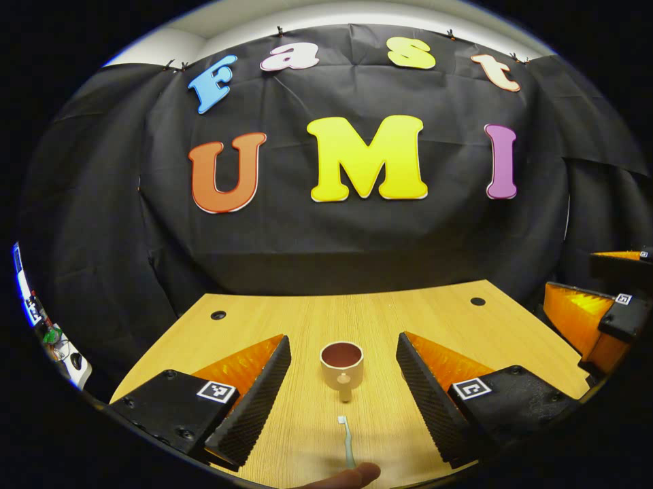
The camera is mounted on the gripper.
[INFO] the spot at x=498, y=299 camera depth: 51 centimeters.
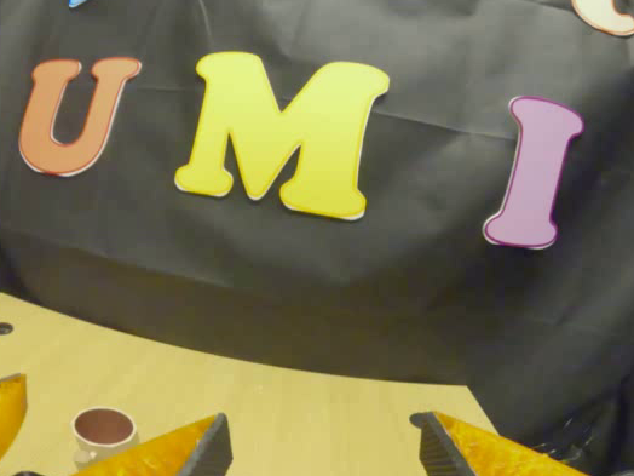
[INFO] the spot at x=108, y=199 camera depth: 72 centimeters.
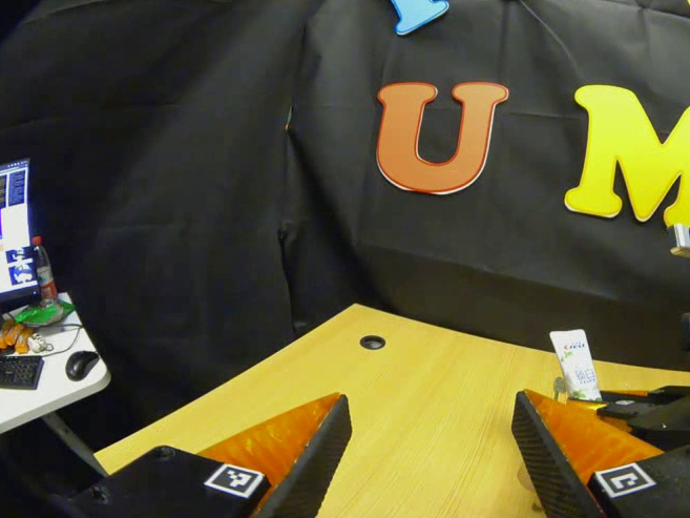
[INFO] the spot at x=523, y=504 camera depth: 25 centimeters.
